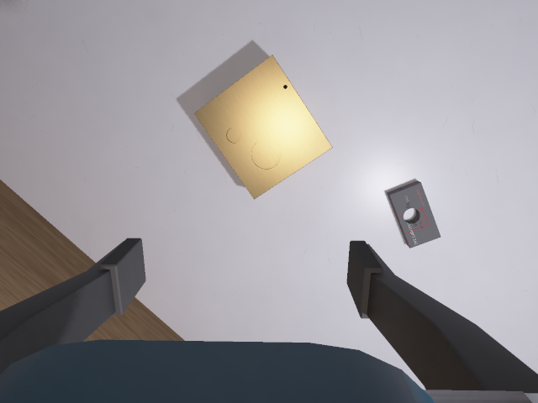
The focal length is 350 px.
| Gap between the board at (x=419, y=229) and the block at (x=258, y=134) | 10.2 centimeters |
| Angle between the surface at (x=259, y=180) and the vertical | 90° |
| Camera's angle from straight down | 14° |
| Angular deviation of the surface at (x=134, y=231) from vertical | 90° |
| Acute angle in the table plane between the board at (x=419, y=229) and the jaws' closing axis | 66° |
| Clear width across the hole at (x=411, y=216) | 2.1 centimeters |
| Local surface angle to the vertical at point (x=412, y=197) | 90° |
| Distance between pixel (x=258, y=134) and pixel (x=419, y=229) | 24.7 centimeters |
